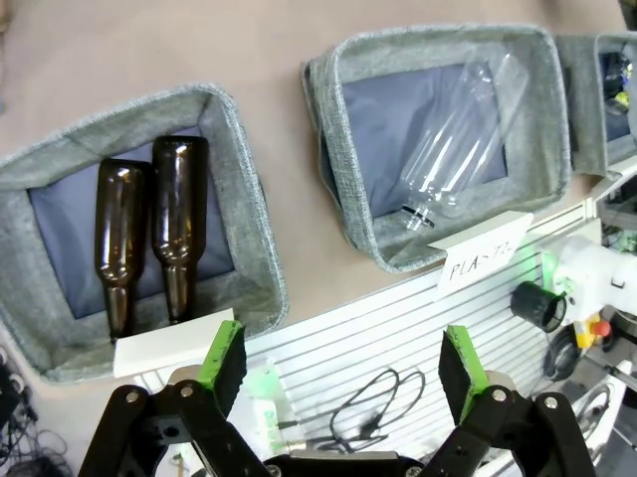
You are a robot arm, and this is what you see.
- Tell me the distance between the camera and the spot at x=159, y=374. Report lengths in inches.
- 21.1 inches
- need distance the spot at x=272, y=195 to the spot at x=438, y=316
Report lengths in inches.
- 16.6 inches
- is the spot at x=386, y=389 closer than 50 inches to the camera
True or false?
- True
